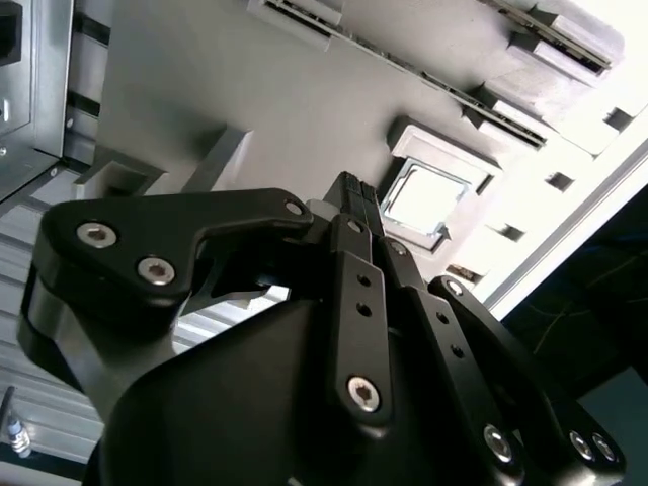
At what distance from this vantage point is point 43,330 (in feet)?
0.263

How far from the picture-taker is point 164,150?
0.218m

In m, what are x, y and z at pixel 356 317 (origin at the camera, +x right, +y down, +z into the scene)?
(0.007, 0.016, 0.083)

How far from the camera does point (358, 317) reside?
8.3 cm

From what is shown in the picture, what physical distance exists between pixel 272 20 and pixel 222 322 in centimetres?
21.6

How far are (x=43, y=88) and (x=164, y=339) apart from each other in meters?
0.190

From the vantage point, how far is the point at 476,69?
188 mm

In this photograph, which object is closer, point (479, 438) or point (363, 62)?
point (479, 438)

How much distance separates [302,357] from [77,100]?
208mm

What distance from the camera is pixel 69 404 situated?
15.08 inches

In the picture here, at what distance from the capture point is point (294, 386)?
0.228ft

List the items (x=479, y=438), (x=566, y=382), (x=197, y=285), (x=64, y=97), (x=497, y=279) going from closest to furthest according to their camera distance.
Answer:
(x=479, y=438)
(x=197, y=285)
(x=64, y=97)
(x=497, y=279)
(x=566, y=382)

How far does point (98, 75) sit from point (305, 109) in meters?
0.107

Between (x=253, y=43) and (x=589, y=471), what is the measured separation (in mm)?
194

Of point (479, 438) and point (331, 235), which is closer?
point (479, 438)

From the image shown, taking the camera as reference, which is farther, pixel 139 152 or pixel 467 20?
pixel 139 152

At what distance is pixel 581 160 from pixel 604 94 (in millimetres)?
35

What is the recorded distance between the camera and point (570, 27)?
0.155 meters

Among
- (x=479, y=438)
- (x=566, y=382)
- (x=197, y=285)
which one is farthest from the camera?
(x=566, y=382)

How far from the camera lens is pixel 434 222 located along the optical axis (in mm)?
221

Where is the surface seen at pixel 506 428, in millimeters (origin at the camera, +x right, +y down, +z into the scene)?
(34, 35, 74)

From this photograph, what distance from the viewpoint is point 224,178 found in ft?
0.619

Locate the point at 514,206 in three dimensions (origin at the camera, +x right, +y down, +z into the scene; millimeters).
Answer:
(114, -21, 236)
